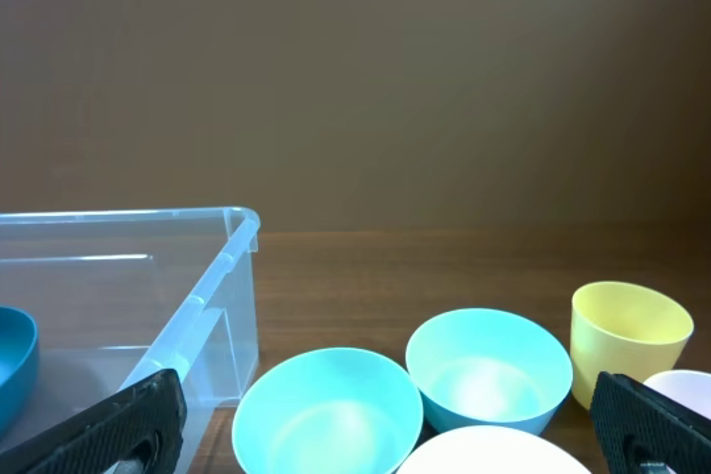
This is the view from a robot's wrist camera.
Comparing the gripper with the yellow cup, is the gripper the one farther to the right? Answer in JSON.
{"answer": false}
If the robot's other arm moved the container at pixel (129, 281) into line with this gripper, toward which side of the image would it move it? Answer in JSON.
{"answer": "right"}
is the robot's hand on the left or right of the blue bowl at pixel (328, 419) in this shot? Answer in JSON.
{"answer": "right"}
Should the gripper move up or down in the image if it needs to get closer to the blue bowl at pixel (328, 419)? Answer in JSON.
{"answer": "down"}
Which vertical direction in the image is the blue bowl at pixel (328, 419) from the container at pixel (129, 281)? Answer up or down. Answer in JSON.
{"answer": "down"}
